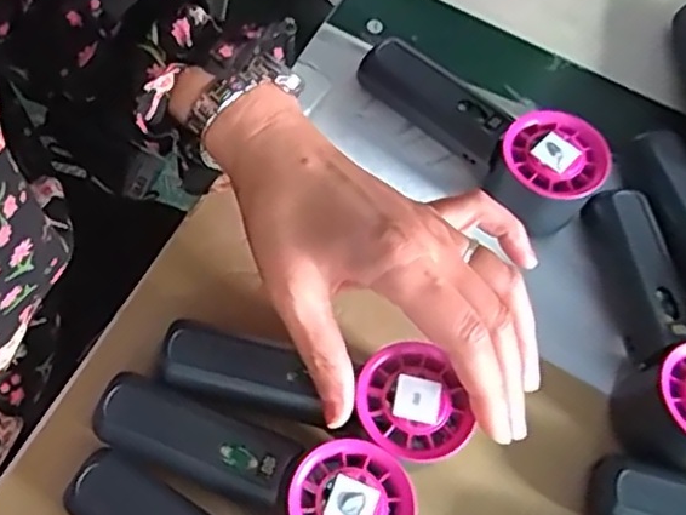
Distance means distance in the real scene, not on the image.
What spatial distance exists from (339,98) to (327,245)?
0.191 metres

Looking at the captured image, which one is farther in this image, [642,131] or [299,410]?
[642,131]

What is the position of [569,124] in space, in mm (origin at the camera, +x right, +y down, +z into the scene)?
(126, -76, 441)

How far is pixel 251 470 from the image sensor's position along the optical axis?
351 mm

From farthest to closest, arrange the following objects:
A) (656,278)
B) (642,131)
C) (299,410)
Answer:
(642,131) → (656,278) → (299,410)

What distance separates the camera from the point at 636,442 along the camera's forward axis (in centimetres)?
41.8

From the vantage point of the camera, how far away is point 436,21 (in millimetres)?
526

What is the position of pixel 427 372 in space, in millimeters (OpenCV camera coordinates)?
(39, 56, 369)

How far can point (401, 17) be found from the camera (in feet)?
1.705

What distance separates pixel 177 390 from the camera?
367 millimetres

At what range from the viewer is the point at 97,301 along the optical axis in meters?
0.546

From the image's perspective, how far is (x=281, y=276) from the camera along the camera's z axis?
0.331 m

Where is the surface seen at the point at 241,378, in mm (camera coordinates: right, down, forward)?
(-52, 61, 371)

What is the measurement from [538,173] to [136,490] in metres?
0.270

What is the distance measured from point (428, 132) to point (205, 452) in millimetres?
241

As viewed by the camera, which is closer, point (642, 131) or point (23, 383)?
point (23, 383)

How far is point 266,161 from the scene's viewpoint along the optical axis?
0.333m

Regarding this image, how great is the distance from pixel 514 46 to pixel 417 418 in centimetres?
29.0

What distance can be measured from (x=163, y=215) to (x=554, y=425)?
1.101 ft

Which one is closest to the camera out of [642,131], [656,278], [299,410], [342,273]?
[342,273]

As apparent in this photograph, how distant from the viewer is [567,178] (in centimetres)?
42.5

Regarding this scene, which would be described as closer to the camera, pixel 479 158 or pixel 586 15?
pixel 479 158

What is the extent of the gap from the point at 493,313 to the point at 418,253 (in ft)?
0.154
